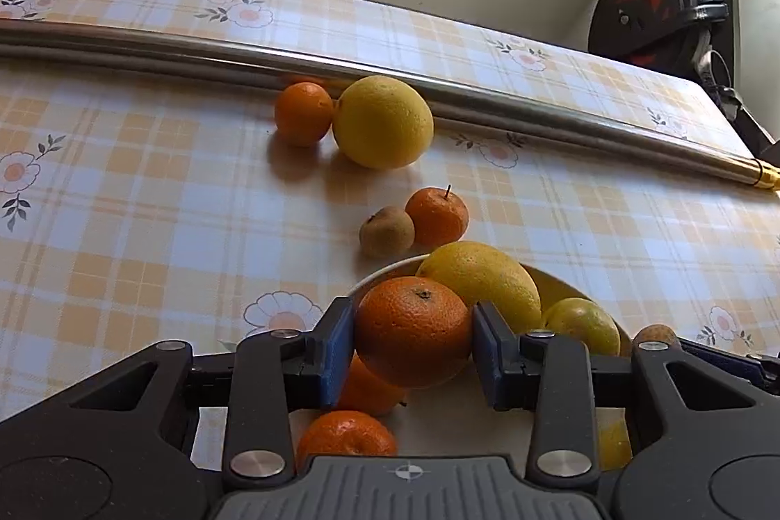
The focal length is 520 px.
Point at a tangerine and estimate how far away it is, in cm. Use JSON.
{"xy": [410, 321], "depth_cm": 13.1}
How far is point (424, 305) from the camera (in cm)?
13.5
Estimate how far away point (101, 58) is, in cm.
29.0
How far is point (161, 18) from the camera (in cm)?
35.8
